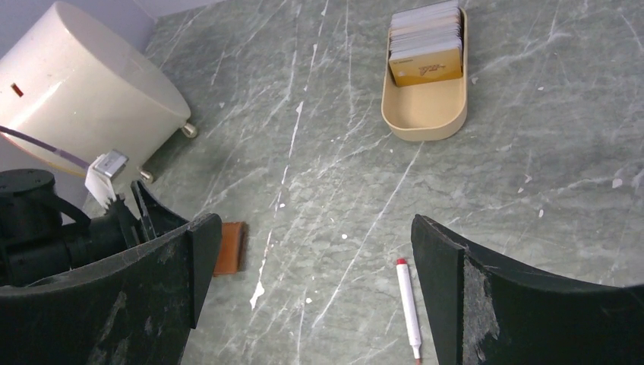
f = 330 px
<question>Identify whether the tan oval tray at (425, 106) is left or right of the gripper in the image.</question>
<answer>right</answer>
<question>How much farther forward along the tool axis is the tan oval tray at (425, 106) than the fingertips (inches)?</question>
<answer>approx. 11.0 inches</answer>
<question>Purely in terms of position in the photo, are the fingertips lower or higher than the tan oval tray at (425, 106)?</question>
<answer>lower</answer>
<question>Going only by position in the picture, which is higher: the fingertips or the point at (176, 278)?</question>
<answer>the fingertips</answer>
